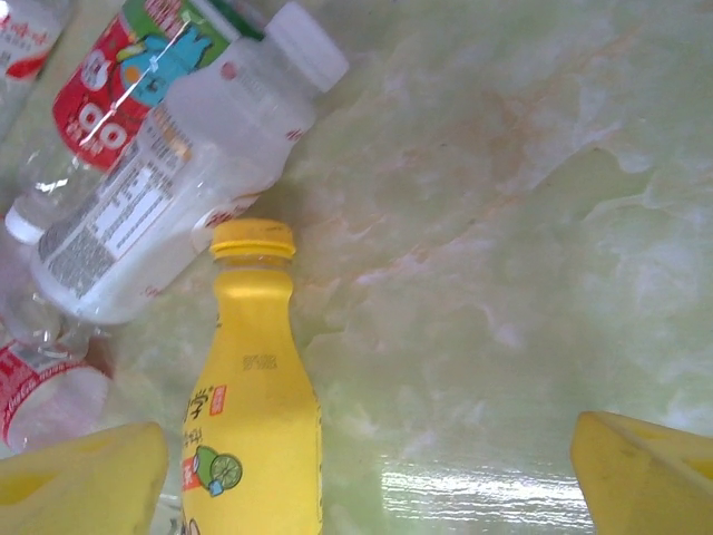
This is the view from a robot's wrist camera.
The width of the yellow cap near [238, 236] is 2cm.
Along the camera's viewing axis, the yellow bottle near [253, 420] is 19cm out.
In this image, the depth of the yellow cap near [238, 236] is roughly 21cm.
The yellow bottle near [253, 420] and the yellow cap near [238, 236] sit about 9cm from each other.
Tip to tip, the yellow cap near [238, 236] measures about 4cm.
